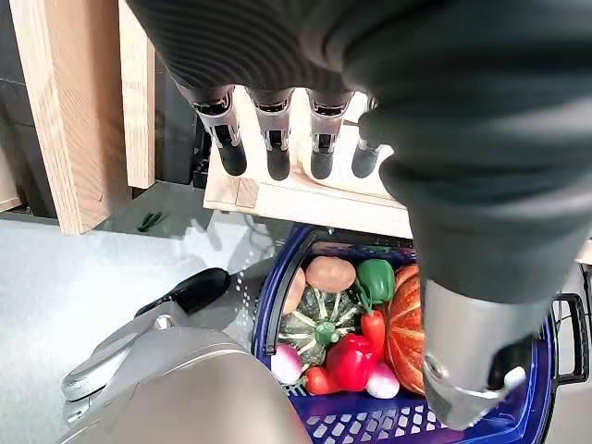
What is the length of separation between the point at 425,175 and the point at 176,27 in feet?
0.206

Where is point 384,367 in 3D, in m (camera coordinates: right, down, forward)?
(0.149, 0.231, 0.524)

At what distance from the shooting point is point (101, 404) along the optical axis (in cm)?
14.7

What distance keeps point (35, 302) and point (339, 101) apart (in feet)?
2.478

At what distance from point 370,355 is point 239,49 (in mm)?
534

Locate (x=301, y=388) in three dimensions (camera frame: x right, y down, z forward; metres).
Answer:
(-0.001, 0.273, 0.535)

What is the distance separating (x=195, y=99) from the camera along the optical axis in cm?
11.0

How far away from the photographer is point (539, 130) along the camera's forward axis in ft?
0.130

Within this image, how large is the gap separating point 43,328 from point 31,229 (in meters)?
0.206

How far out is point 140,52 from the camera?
7.43 inches

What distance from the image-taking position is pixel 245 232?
26.16 inches

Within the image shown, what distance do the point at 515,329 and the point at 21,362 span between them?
2.818 feet

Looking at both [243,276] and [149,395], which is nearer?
[149,395]

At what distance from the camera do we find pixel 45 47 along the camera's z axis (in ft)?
0.505

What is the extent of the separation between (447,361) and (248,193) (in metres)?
0.205

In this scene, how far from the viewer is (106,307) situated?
2.068 feet

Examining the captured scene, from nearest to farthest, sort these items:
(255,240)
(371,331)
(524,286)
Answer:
1. (524,286)
2. (371,331)
3. (255,240)

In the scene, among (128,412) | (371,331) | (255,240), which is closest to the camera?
(128,412)

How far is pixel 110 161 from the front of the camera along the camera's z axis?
0.235 meters

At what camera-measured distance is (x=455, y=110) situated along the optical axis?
0.044 meters

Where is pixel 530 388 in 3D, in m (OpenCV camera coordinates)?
(0.368, 0.239, 0.466)

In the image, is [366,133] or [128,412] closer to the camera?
[366,133]

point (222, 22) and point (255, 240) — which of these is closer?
point (222, 22)
